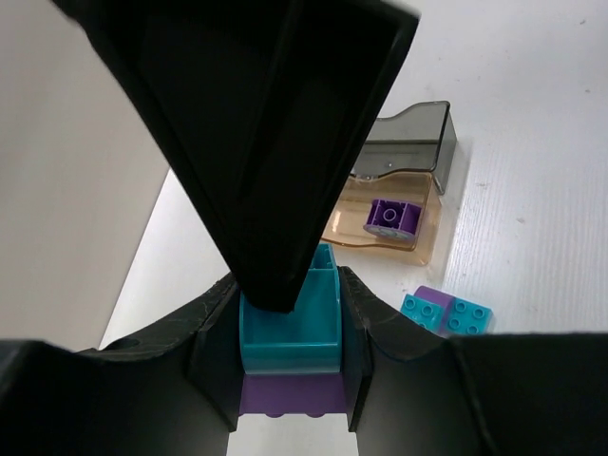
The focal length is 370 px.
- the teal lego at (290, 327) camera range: 11.6 cm
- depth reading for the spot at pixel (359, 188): 43.5 cm
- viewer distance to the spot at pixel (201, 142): 8.8 cm
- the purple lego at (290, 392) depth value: 12.2 cm
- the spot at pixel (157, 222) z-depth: 64.8 cm
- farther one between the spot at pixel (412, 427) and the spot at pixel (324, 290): the spot at pixel (324, 290)
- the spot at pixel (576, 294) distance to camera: 31.5 cm
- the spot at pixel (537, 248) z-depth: 34.2 cm
